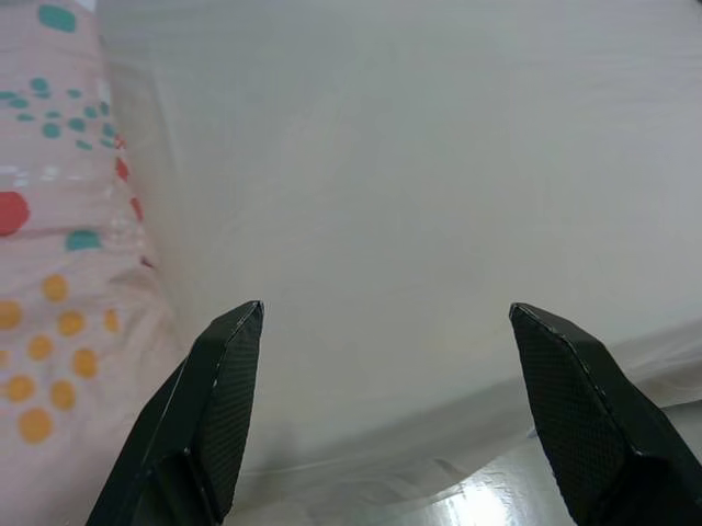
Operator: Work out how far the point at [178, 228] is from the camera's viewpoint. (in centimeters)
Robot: About 40.6 cm from the camera.
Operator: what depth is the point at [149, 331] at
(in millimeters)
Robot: Close to 298 mm.
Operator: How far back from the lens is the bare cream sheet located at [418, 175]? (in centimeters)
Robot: Looks like 43.5 cm.
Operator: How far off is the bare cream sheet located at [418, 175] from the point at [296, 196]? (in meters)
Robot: 0.120 m or so.
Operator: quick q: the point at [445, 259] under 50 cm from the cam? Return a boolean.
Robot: true
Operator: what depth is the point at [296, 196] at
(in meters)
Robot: I'd say 0.425 m.
